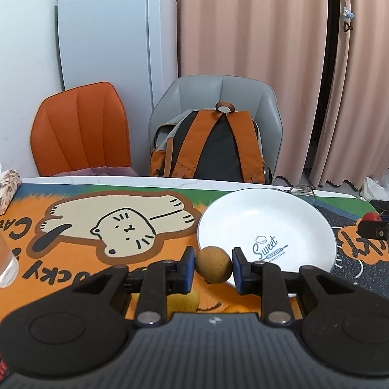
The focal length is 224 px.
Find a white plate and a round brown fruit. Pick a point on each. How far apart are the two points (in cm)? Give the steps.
White plate: at (276, 218), depth ≈ 37.3 cm
Round brown fruit: at (214, 263), depth ≈ 14.0 cm
Offset in the image plane ≈ 10.8 cm
Depth offset = 37.3 − 14.0 = 23.3 cm
Total distance = √(offset in the image plane² + depth offset²) = √(10.8² + 23.3²) = 25.7 cm
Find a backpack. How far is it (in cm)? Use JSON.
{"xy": [216, 146], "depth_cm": 66.6}
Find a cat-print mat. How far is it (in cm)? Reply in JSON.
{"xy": [67, 239], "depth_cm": 33.4}
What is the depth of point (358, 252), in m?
0.326
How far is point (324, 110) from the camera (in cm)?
139.4
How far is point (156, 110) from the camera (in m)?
0.745
